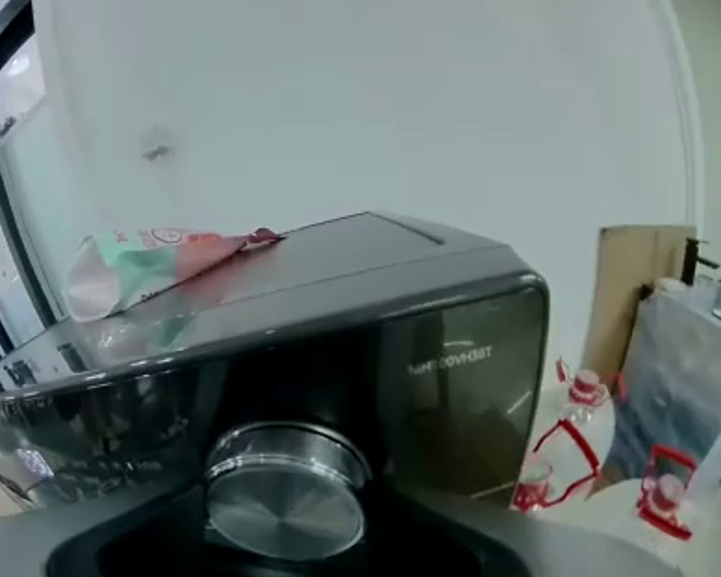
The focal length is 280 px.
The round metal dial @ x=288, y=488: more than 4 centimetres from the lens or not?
Yep
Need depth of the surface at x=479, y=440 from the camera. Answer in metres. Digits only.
0.097
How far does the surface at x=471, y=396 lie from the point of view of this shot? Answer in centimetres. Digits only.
9.2
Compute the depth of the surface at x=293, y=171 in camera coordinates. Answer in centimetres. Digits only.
76.0
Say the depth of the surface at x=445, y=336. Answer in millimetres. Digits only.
86
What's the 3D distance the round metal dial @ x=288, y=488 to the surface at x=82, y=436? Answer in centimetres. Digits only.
10.8
